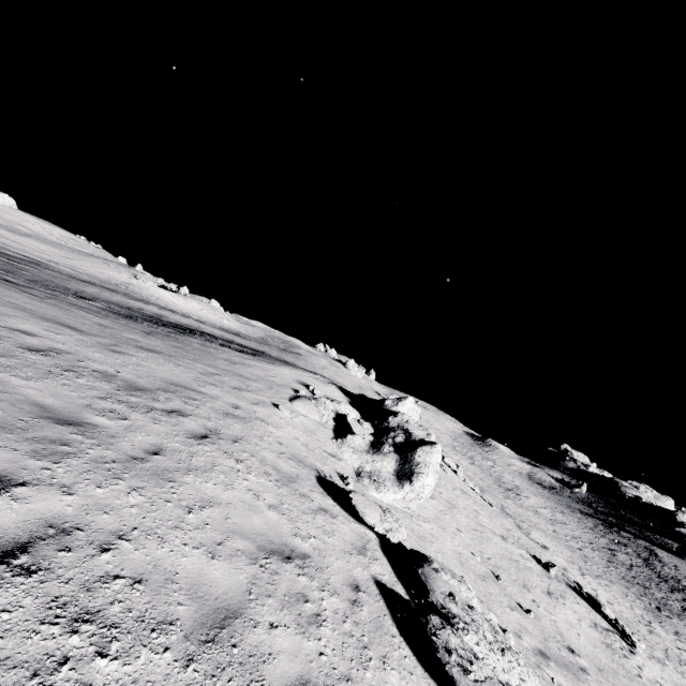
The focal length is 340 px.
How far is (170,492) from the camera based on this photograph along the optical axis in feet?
17.0

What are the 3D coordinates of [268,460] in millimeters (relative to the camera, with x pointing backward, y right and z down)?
(-8148, -1770, 2788)

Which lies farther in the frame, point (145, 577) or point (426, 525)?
point (426, 525)

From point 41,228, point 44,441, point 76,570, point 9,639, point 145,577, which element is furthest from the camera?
point 41,228

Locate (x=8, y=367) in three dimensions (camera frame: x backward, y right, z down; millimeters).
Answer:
(-6312, -6165, 444)

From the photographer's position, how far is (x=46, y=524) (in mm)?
3682

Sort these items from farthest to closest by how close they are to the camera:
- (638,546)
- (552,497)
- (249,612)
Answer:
1. (552,497)
2. (638,546)
3. (249,612)

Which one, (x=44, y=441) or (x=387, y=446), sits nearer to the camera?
(x=44, y=441)

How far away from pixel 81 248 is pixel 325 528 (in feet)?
193

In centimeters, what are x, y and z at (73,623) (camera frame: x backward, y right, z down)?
(-299, -235, 245)

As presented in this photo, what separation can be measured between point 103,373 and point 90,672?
21.8 feet

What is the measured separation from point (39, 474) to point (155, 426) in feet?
8.63

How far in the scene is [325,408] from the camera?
49.3ft

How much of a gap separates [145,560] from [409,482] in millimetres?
9257

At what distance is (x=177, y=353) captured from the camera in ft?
42.8

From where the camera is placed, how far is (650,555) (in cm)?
4991

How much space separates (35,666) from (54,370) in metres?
6.00

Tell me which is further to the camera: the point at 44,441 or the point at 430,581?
the point at 430,581

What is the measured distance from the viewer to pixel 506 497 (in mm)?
47469

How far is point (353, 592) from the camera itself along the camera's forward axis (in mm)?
5617

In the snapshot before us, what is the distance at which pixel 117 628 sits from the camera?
10.4ft

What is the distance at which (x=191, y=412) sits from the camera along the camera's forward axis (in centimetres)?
830

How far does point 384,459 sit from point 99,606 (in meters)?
10.1
